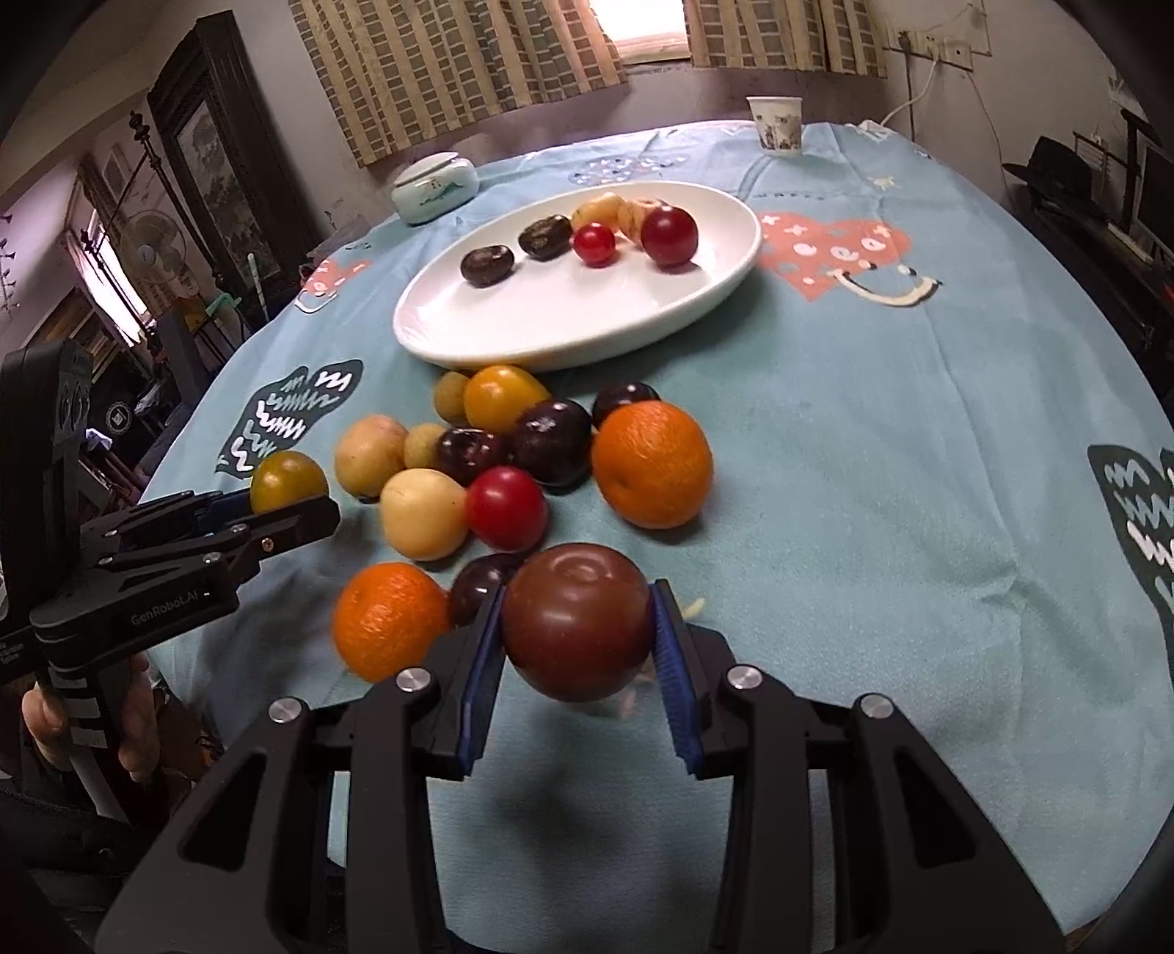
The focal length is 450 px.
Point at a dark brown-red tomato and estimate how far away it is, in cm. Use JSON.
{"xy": [578, 621], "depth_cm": 9.3}
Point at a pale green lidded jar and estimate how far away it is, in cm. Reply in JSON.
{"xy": [435, 188], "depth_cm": 52.1}
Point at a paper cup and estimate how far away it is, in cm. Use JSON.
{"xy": [776, 125], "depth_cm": 38.4}
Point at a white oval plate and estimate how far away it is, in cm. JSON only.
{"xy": [558, 323], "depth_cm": 26.2}
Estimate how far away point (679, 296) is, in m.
0.246
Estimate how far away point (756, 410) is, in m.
0.186
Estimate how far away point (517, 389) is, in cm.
19.4
